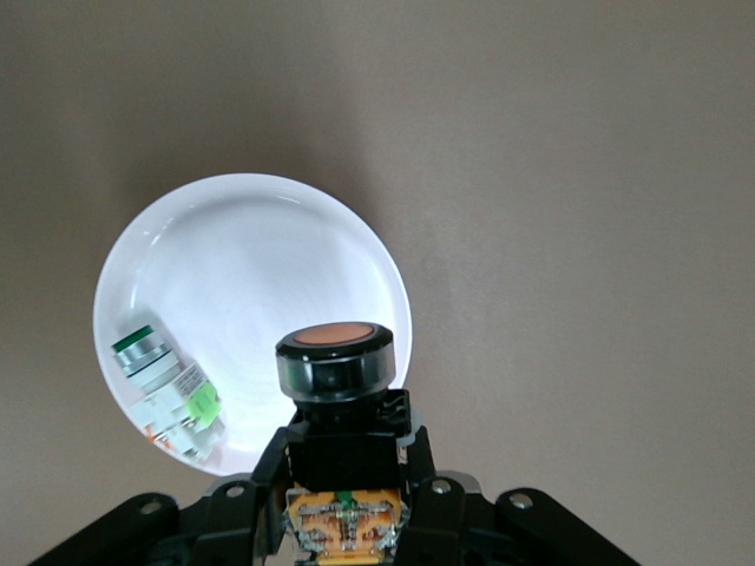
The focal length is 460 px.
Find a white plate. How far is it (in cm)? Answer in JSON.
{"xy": [240, 260], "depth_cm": 27.2}
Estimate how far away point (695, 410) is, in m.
0.297
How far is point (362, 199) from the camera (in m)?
0.269
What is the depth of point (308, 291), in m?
0.276
